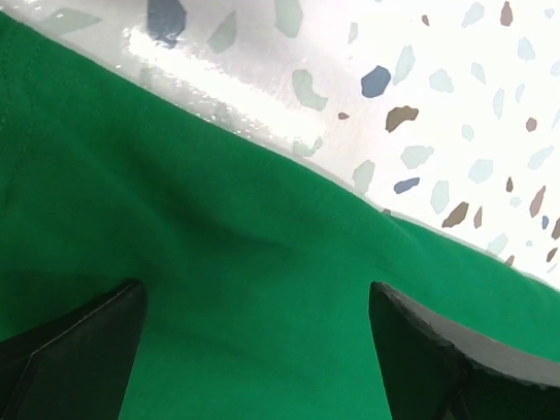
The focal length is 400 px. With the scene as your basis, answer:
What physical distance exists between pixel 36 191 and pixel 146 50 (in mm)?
57

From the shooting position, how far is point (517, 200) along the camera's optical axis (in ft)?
0.801

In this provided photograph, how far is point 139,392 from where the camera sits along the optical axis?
16.2 cm

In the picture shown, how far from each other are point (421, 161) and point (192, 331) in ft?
0.436

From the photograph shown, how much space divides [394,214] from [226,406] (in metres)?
0.121

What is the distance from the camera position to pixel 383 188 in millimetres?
191

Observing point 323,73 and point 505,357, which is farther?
point 323,73

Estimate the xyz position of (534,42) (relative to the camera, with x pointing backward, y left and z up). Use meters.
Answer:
(-0.209, -0.131, 0.086)

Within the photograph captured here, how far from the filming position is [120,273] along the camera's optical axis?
0.144 m

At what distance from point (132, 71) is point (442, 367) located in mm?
121

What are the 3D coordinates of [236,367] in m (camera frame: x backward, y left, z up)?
(-0.175, 0.019, -0.070)

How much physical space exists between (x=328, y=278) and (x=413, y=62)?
0.102m

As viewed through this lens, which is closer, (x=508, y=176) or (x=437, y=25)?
(x=437, y=25)

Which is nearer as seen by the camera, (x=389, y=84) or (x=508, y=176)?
(x=389, y=84)

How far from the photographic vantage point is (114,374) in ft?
0.386

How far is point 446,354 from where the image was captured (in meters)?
0.083

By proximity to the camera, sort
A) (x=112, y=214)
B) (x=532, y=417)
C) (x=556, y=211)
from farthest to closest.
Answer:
(x=556, y=211) > (x=112, y=214) > (x=532, y=417)

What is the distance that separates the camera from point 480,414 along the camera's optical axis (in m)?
0.069

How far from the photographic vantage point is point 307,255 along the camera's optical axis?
0.568 feet

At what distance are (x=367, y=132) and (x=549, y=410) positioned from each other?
139 millimetres

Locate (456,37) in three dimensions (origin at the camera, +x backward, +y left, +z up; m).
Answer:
(-0.185, -0.080, 0.078)

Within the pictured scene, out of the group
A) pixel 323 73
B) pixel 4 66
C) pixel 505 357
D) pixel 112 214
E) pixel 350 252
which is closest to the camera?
pixel 505 357

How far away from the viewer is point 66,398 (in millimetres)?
90
